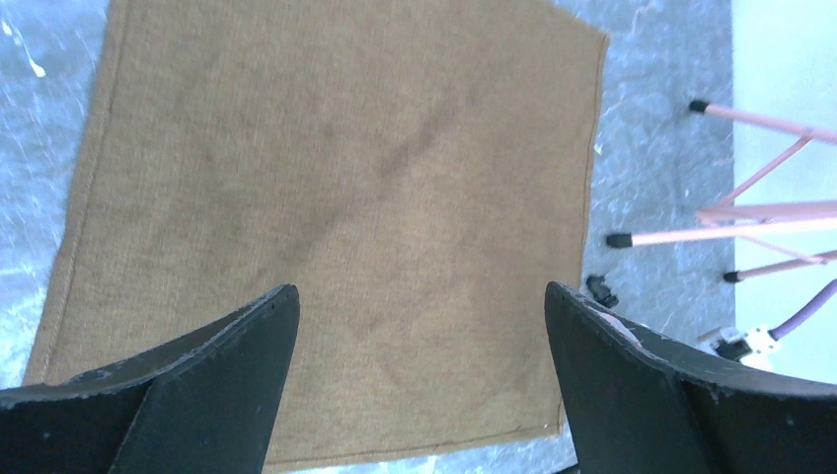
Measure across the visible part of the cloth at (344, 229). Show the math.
Actual size ≈ 46.8 cm
Endpoints: (69, 199), (581, 255)
Apparent size = √((581 − 69)² + (255 − 199)²) = 515 px
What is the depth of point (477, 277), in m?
0.420
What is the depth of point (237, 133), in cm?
30.7
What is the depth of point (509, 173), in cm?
44.3
